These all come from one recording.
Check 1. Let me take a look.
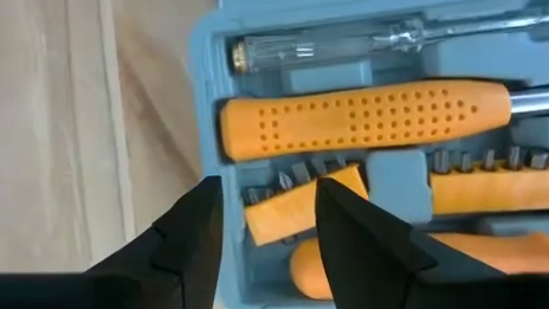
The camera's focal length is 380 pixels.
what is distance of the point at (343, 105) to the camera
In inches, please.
5.7 in.
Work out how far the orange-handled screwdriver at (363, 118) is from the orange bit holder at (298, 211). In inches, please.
1.7 in.
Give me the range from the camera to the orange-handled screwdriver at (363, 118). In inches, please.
5.7 in.
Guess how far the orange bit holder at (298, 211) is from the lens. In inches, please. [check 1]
6.0 in.
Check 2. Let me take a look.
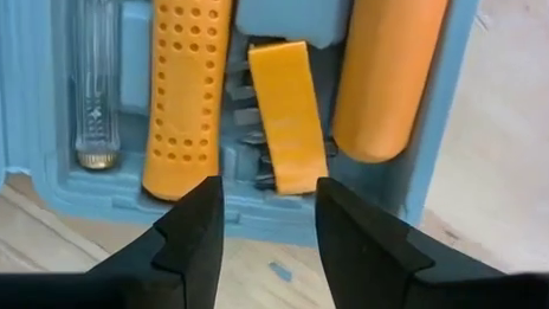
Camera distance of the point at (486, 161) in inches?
5.6 in.
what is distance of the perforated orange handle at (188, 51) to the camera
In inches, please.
4.2 in.
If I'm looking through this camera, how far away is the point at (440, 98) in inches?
4.6 in.
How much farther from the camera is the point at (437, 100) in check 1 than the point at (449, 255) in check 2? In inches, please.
2.8 in.
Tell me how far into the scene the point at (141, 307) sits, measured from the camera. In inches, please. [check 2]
1.5 in.
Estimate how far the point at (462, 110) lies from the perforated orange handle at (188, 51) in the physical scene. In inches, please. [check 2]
3.7 in.
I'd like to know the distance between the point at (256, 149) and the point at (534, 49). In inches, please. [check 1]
4.1 in.
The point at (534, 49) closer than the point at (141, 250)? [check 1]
No.
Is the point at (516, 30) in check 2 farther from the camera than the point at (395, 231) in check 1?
Yes.
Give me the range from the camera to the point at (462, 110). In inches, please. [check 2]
5.4 in.
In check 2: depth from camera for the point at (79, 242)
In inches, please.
6.1 in.
